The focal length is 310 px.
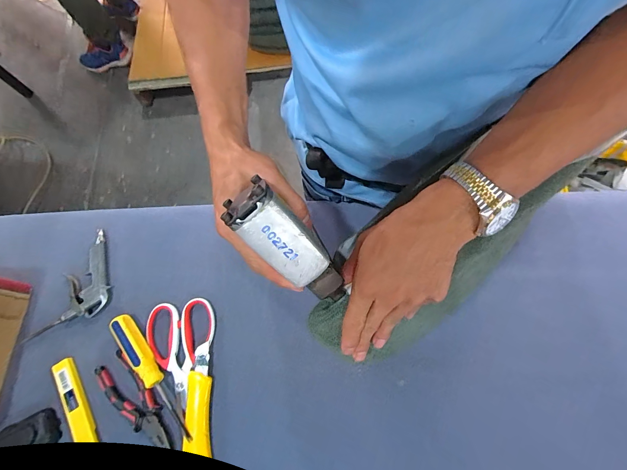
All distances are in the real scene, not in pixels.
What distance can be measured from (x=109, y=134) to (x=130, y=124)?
11.7cm

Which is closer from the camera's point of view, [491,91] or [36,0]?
[491,91]

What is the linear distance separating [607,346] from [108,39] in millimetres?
2146

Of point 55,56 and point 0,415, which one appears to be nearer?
point 0,415

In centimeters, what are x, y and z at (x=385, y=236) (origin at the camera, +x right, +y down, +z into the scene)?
(6.2, 0.1, 26.7)

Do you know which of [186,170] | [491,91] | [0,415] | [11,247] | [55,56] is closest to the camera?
[491,91]

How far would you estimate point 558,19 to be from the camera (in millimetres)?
171

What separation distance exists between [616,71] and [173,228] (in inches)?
22.09

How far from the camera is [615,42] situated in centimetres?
20.5

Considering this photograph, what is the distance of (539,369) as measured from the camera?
1.507 ft

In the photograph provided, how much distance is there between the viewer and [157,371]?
0.432 metres

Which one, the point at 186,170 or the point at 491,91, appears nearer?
the point at 491,91

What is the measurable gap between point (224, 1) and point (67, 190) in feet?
5.024

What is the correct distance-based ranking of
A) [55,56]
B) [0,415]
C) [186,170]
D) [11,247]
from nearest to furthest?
[0,415] < [11,247] < [186,170] < [55,56]

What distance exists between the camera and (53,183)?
1425 millimetres

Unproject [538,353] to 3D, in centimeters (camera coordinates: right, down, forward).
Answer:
(33.4, 17.5, 46.2)

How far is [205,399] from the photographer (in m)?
0.423

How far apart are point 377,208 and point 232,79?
0.973 ft

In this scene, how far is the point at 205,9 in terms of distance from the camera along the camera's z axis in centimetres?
28.7

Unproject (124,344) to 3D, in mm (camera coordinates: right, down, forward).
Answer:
(-266, 155, 438)

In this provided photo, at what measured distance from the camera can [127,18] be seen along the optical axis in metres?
1.646

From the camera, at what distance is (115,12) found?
1573 mm

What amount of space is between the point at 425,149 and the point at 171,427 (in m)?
0.474
